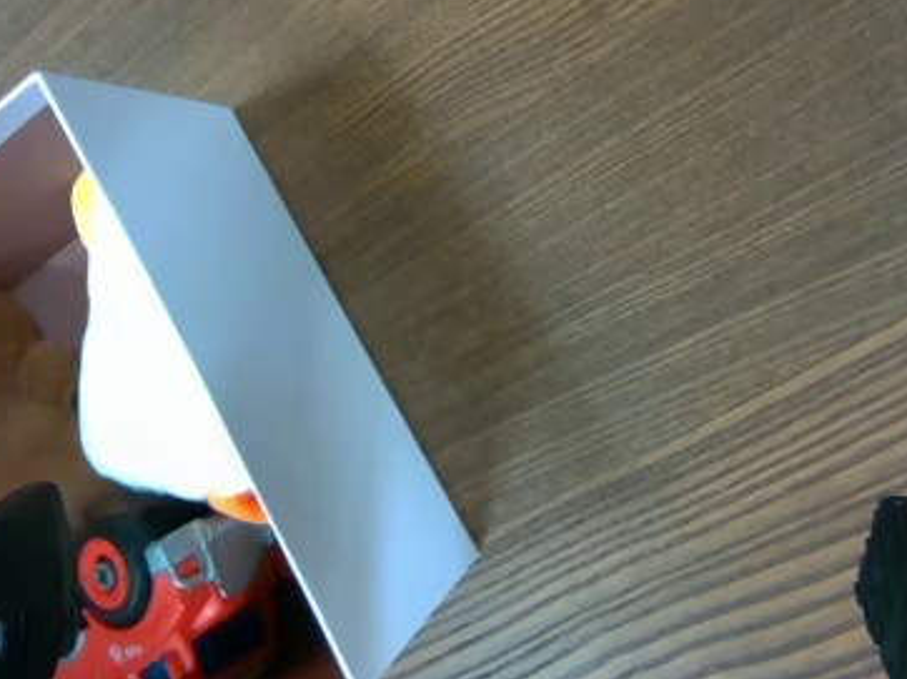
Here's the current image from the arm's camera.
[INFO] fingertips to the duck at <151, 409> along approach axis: 128 mm.
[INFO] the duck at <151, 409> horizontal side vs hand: Left.
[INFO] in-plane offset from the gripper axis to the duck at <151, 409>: 101 mm to the left, 81 mm down.
